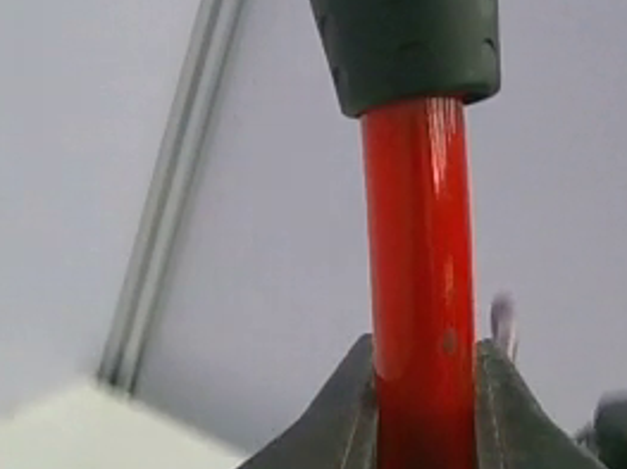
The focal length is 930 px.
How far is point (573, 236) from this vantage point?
76.4cm

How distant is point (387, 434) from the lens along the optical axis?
0.10 metres

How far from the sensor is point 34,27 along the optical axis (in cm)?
66.9

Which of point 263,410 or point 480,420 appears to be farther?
point 263,410

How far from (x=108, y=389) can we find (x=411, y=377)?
2.755 feet

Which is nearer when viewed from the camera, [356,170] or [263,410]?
[356,170]

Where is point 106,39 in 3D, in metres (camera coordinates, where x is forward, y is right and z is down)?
(0.744, -0.157, -0.150)

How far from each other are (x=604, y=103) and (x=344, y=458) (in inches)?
27.28

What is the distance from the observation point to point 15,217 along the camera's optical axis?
74.2cm

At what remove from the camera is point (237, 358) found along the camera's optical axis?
91.4 cm

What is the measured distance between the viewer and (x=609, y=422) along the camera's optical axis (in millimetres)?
399

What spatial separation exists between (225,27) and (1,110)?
0.24 m

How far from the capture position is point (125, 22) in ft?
2.48

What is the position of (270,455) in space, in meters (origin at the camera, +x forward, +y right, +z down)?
(0.097, -0.004, 0.023)

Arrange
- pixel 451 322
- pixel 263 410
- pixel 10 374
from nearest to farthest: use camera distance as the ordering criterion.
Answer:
pixel 451 322 < pixel 10 374 < pixel 263 410

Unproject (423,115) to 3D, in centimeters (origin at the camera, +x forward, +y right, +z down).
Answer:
(10.1, 1.2, -1.3)

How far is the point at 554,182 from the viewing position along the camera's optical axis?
2.503ft

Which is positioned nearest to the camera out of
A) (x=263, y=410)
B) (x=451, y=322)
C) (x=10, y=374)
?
(x=451, y=322)

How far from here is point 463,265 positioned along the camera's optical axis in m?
0.10

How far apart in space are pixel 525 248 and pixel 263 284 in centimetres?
25.4

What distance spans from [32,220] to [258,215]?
0.677 feet

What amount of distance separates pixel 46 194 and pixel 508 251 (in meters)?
0.38
